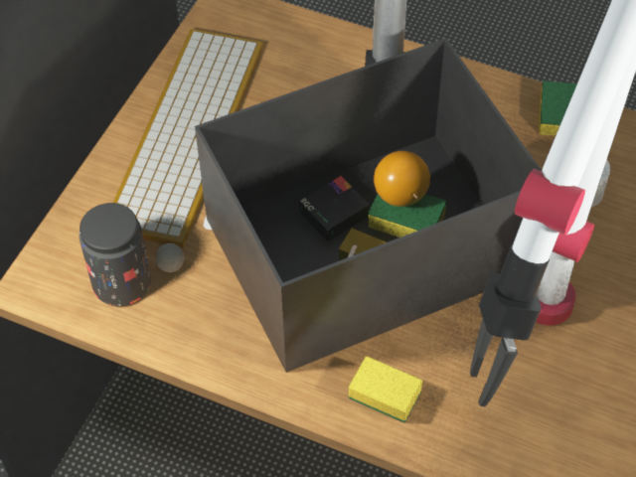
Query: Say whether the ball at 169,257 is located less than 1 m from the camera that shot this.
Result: Nope
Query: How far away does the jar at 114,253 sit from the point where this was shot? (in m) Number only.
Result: 1.84
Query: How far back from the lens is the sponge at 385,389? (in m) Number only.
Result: 1.82
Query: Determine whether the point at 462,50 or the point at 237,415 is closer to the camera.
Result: point at 237,415
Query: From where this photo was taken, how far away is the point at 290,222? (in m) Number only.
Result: 2.03
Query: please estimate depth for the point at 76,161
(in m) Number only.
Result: 2.28
